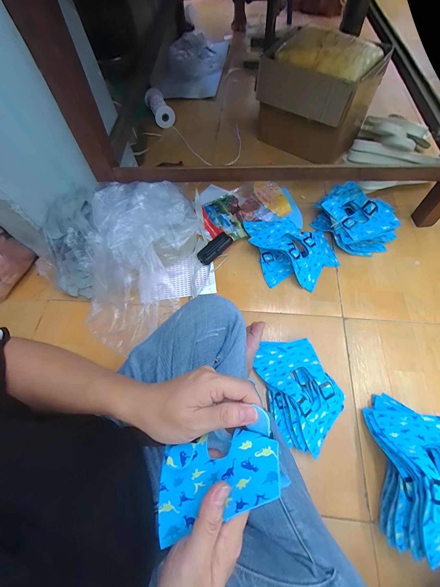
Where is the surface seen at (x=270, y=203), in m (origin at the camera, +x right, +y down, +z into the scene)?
(0.154, -0.278, 0.762)

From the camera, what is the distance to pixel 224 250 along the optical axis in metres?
0.72

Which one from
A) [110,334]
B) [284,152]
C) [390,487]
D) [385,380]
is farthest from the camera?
[284,152]

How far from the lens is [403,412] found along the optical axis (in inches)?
19.32

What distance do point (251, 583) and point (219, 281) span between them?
557 mm

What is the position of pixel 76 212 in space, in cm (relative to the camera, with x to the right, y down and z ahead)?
(-38.5, -21.6, 66.5)

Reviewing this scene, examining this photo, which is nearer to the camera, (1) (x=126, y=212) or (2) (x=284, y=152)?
(1) (x=126, y=212)

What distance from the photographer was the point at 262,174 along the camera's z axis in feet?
2.12

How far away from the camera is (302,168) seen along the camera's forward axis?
0.62m

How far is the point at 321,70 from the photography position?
69.8cm

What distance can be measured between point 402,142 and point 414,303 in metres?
0.47

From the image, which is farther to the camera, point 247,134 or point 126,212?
point 247,134

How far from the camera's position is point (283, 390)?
1.708ft

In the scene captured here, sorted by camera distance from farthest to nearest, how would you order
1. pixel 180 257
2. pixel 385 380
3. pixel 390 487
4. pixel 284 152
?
pixel 284 152, pixel 180 257, pixel 385 380, pixel 390 487

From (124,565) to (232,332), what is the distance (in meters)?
0.31

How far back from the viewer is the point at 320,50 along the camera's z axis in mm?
702

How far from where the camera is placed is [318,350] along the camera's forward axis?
1.982 ft

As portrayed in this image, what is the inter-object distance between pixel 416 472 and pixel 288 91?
1.02m

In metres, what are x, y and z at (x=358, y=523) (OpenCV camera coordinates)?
(0.255, 0.423, 0.457)

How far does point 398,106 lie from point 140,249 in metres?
1.26

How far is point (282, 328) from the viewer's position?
62.9 cm

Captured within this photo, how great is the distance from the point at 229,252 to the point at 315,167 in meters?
0.31

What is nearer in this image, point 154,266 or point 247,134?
point 154,266
